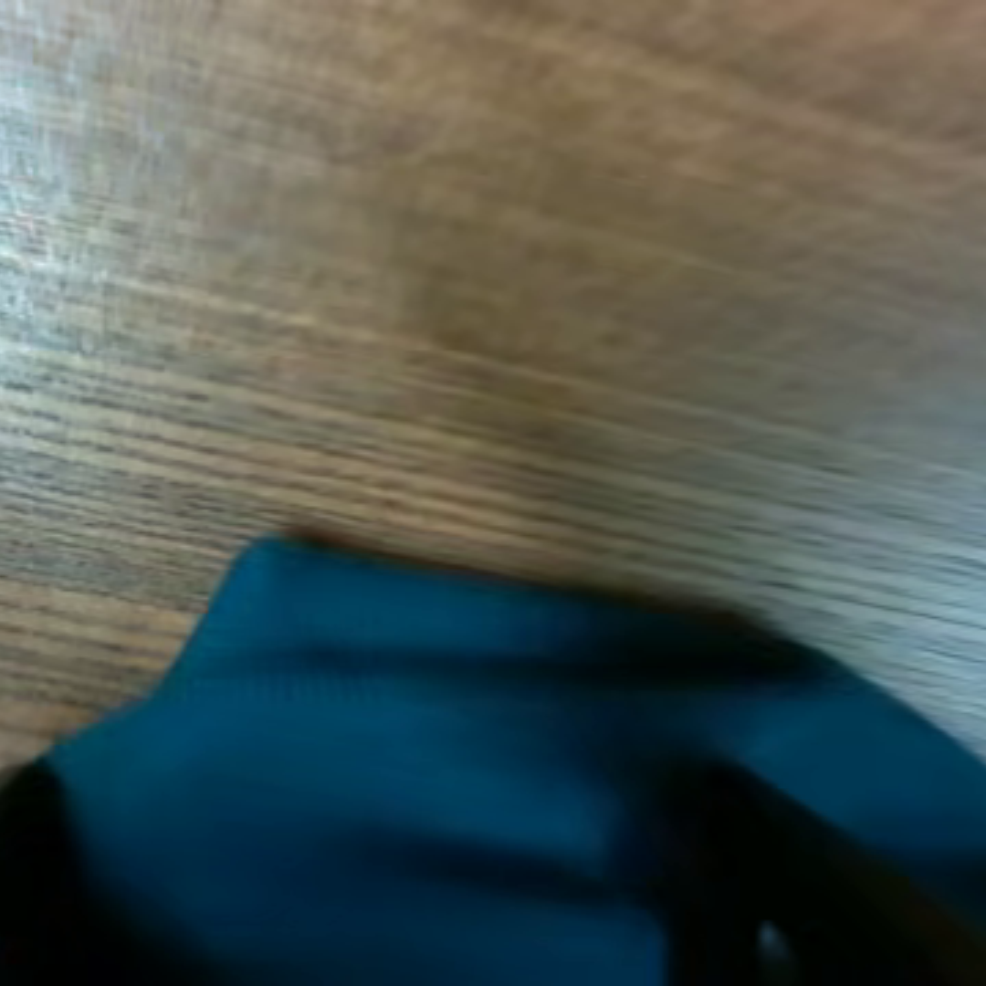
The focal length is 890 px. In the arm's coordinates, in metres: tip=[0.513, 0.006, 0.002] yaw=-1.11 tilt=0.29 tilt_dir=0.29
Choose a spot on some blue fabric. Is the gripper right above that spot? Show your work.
Blue fabric: at (368, 809)
Going straight down, the gripper lands at: (375, 792)
Gap right in the picture ≈ 0.000 m
Gap up in the picture ≈ -0.002 m
Picture right, in the arm's axes = (cos(yaw), sin(yaw)) = (cos(-1.11), sin(-1.11)) = (0.445, -0.896)
Picture up, in the arm's axes = (-sin(yaw), cos(yaw)) = (0.896, 0.445)
Move = gap right · picture right + gap up · picture up = 0.000 · (0.445, -0.896) + (-0.002) · (0.896, 0.445) = (-0.002, -0.001) m
Goal = tip + move = (0.513, 0.006) + (-0.002, -0.001) = (0.511, 0.005) m
Distance to move = √((-0.002)² + (-0.001)²) = 0.002 m
Lined up (within 0.02 m)? 0.002 < 0.02, so yes
